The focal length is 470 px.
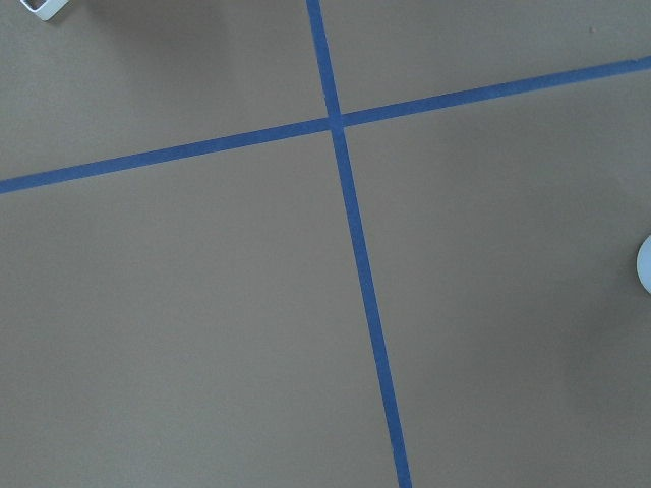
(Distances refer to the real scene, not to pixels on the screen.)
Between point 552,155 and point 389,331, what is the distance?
0.185 m

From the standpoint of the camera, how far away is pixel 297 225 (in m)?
0.364

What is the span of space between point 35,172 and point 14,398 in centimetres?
17.6

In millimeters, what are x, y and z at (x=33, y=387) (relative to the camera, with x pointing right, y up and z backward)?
(-228, -110, -366)

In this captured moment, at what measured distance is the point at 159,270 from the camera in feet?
1.196

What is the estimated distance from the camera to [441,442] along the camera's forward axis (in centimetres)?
36.6

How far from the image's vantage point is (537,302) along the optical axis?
0.364 m

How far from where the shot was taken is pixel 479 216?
1.190 feet

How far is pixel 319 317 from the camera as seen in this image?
36.5cm

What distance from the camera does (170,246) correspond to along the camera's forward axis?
0.364m

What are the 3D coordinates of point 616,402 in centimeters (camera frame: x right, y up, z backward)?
(22.5, -12.0, -36.5)

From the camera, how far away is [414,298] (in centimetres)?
36.4

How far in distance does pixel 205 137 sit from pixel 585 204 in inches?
11.63

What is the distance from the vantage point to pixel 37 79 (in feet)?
1.190

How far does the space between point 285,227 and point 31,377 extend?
230 millimetres

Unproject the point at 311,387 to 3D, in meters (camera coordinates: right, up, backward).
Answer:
(-0.011, -0.109, -0.365)

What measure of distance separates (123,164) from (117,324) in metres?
0.124

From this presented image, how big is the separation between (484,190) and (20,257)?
0.361 metres
